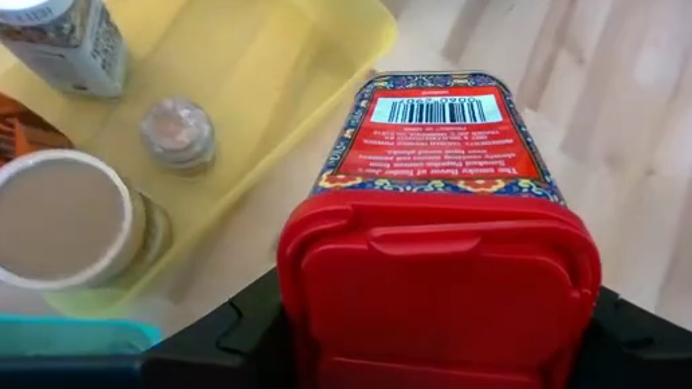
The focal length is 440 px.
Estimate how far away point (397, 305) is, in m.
0.064
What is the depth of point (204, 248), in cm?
29.3
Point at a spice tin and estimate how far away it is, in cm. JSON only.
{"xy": [439, 169], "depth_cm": 7.0}
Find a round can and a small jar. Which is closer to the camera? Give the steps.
Round can: at (58, 224), depth ~ 17.8 cm
Small jar: at (179, 136), depth ~ 24.6 cm
Comparison: 17.8 < 24.6
Closer: round can
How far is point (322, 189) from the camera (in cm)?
6.8
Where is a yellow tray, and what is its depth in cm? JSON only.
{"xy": [278, 35], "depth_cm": 33.7}
